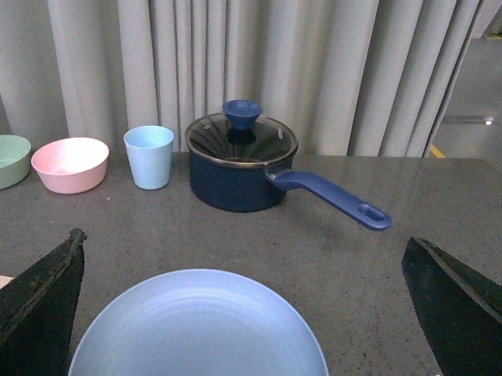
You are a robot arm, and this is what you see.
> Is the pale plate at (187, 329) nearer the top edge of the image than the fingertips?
no
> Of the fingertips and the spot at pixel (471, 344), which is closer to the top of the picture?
the fingertips
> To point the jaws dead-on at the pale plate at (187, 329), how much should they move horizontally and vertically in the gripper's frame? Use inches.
left by 1.2 in; down by 10.9 in
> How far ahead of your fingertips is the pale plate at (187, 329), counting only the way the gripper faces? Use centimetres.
18.0 cm
